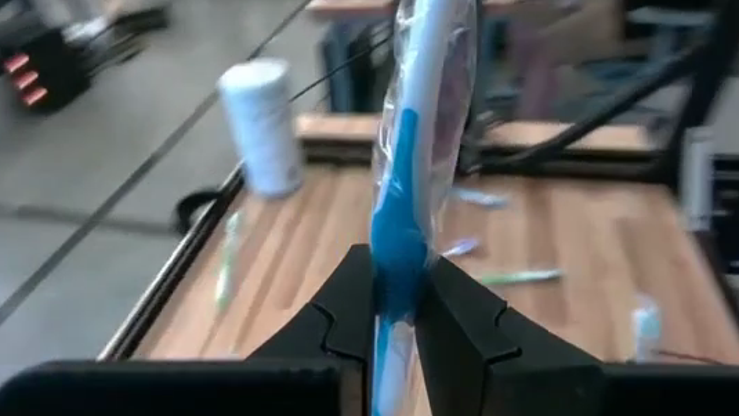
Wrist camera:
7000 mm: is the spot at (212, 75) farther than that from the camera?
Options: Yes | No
No
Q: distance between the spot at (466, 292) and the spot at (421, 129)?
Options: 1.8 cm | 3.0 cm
3.0 cm
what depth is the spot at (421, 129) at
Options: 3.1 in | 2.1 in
3.1 in
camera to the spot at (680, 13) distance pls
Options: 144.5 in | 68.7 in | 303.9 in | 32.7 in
68.7 in
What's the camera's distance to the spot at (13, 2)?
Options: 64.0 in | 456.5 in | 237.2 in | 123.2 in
123.2 in
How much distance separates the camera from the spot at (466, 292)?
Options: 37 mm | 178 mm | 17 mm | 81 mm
81 mm
